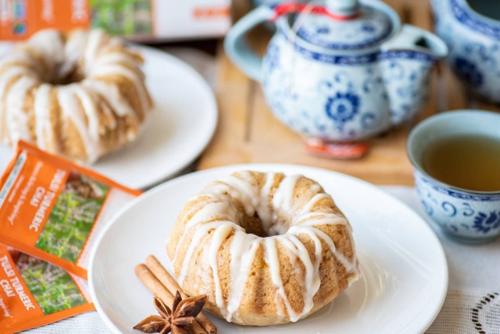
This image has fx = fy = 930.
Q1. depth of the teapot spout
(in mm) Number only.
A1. 601

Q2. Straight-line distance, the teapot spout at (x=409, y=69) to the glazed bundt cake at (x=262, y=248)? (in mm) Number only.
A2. 188

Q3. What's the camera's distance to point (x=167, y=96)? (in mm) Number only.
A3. 703

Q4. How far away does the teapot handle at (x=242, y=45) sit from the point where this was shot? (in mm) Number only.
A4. 673

